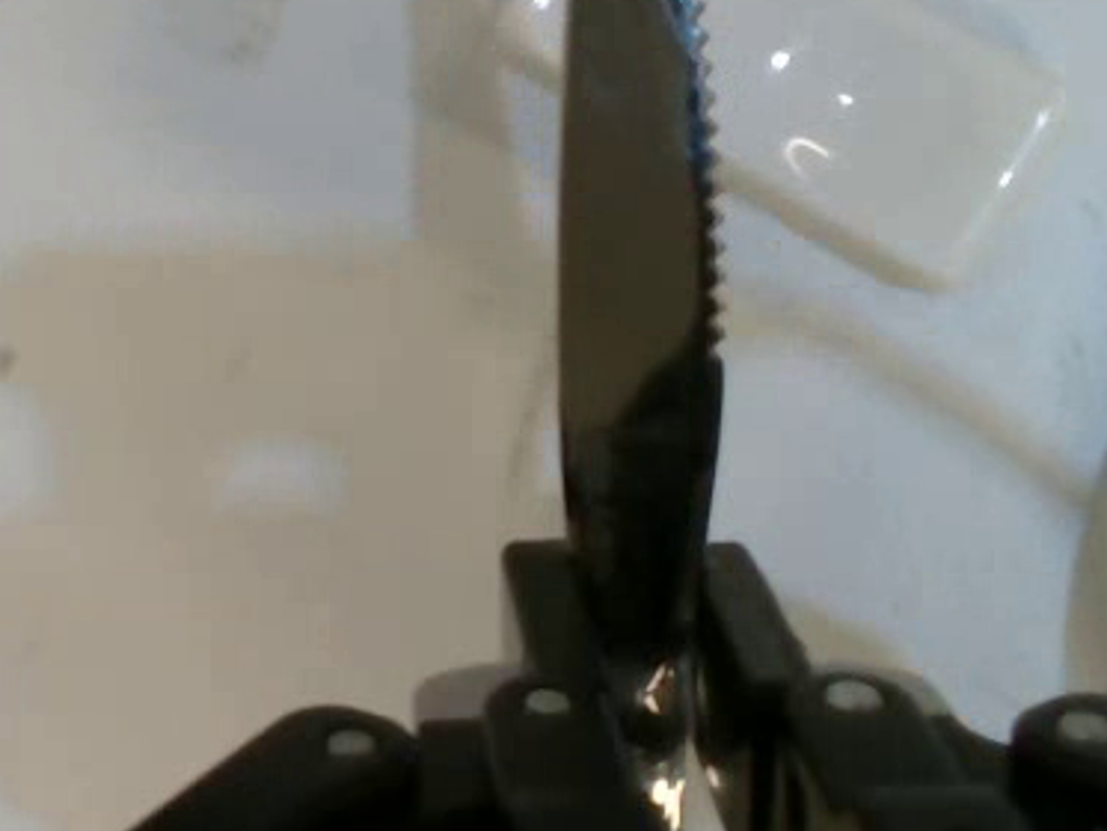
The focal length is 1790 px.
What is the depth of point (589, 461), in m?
0.162
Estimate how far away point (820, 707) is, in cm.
13.7
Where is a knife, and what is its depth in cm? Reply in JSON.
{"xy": [639, 319], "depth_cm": 15.5}
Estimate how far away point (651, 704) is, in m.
0.169
